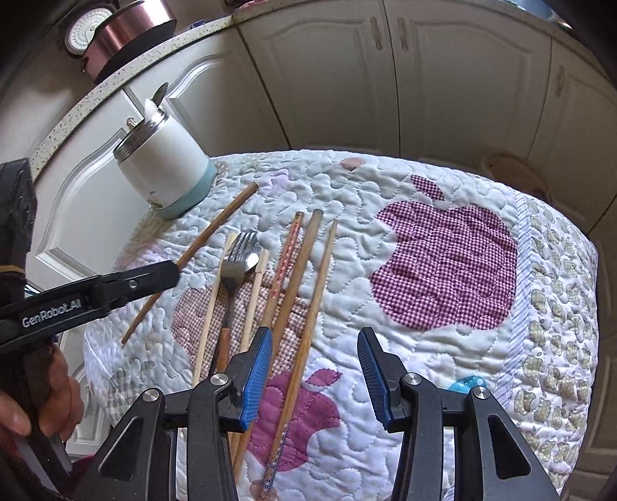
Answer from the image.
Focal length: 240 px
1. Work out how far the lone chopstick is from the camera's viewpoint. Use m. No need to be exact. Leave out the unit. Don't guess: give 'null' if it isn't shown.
0.23
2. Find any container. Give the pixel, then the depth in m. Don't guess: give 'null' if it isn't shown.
x=162, y=170, 0.22 meters
